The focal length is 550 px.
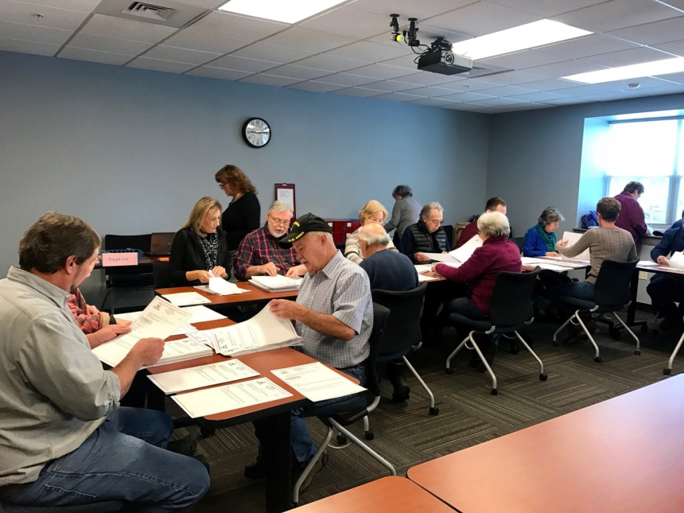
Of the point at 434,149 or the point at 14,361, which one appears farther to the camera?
the point at 434,149

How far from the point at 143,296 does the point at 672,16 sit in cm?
569

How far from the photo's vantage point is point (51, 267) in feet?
5.12

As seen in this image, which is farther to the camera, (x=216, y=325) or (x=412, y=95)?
(x=412, y=95)

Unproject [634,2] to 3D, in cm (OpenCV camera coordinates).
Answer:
(188, -163, 350)

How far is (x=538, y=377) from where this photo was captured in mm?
4297

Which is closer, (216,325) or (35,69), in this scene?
(216,325)

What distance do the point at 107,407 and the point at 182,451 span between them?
29.6 inches

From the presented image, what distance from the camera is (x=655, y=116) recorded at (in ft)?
24.2

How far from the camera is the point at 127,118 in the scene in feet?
19.5

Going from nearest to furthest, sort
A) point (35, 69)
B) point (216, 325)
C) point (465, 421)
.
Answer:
point (216, 325) < point (465, 421) < point (35, 69)

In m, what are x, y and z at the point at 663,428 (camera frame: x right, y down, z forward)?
(0.91, 0.49, 1.54)

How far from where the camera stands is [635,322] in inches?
236

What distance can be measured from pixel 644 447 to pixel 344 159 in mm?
6492

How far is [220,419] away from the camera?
157cm

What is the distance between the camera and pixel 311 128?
23.8 ft

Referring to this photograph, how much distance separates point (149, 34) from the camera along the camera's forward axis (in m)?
4.50

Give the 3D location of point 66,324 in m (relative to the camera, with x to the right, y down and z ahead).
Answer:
(-0.76, 0.19, 1.51)

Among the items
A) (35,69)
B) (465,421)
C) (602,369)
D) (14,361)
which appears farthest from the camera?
(35,69)

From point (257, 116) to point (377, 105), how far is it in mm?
1939

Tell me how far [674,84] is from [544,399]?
14.6 feet

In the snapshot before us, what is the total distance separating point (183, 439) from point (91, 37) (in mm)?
3798

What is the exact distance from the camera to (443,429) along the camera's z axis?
334cm
